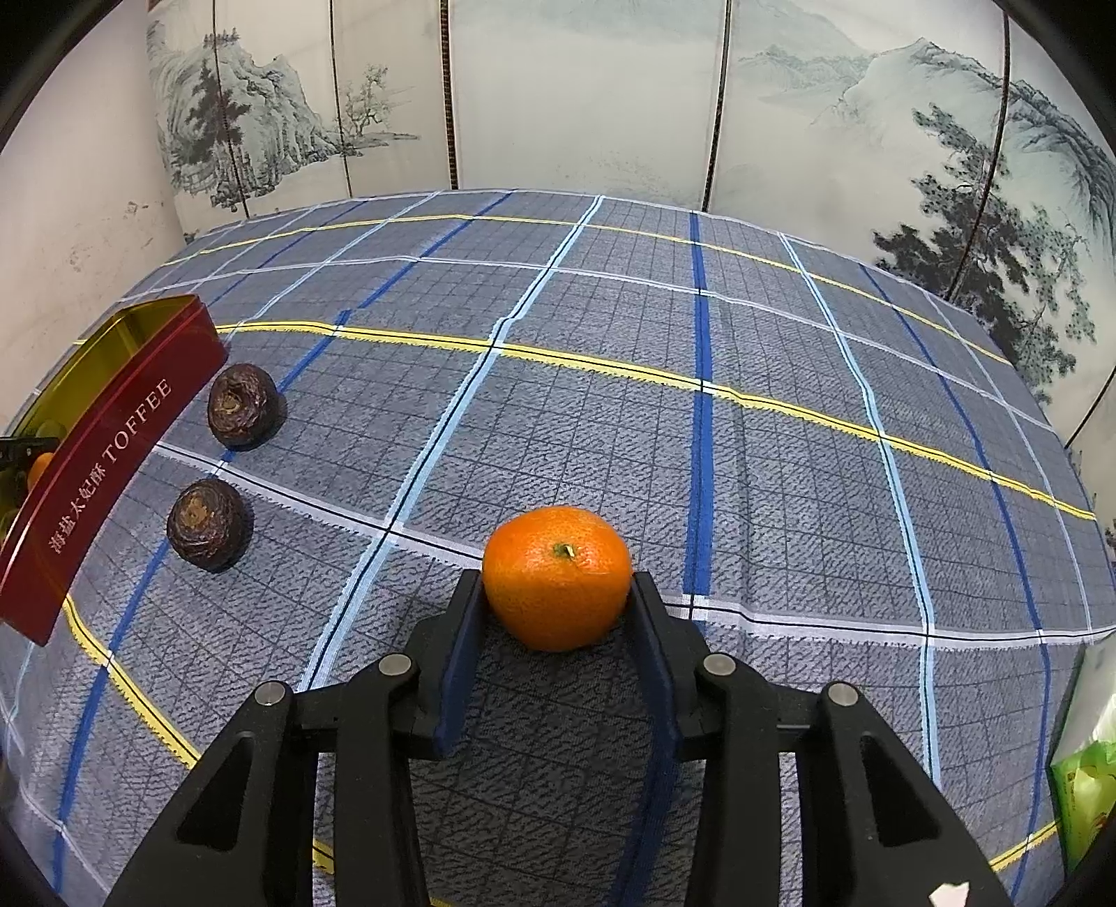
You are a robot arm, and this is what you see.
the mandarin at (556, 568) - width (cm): 4
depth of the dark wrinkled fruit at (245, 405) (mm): 156
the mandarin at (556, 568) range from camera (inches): 4
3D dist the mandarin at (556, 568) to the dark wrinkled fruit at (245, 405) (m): 0.16
